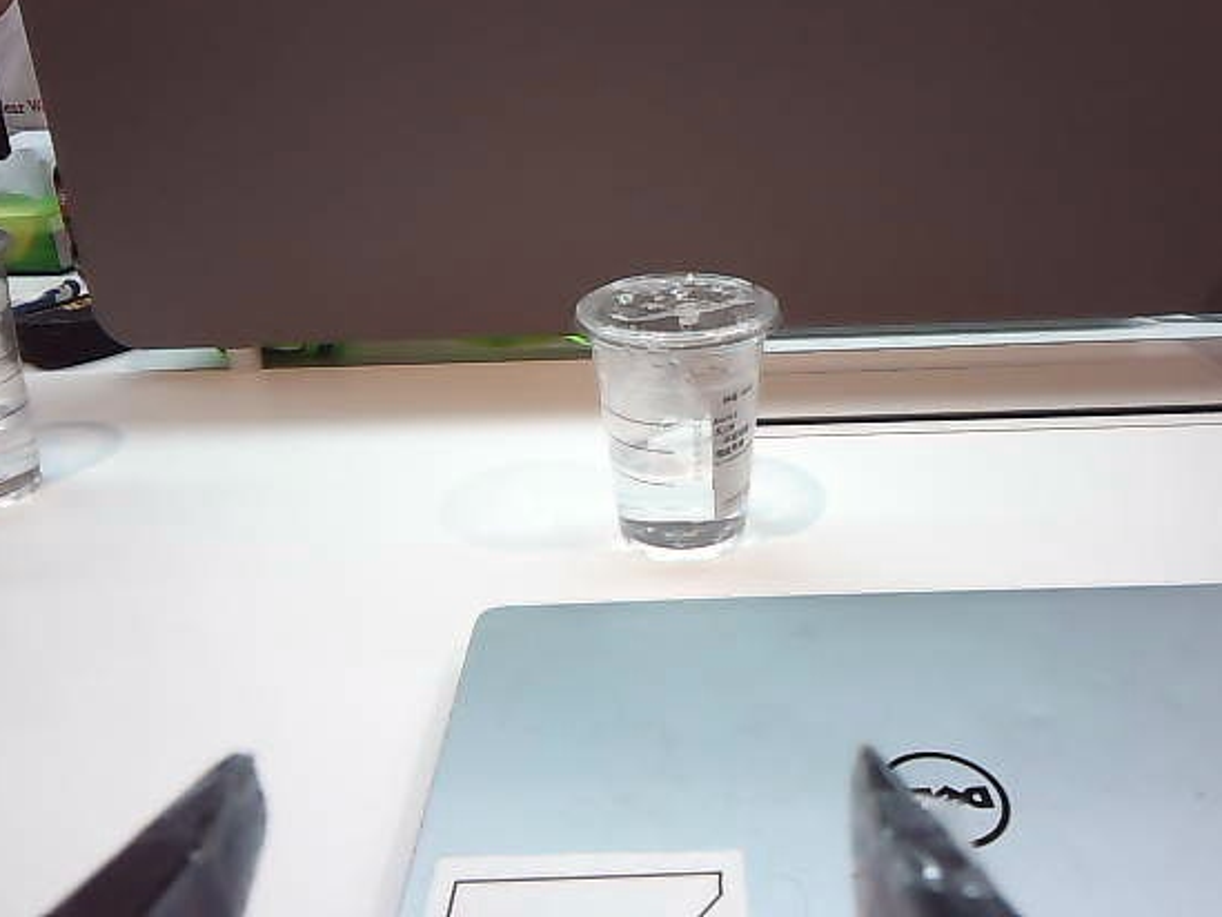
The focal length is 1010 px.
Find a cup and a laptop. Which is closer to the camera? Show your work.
Cup: pixel (677, 339), depth: about 44.5 cm
Laptop: pixel (1127, 744), depth: about 33.8 cm
Compare the depths: 33.8 < 44.5
Answer: laptop
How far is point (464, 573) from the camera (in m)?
0.491
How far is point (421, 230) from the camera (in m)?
0.735
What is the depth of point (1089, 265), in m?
0.732
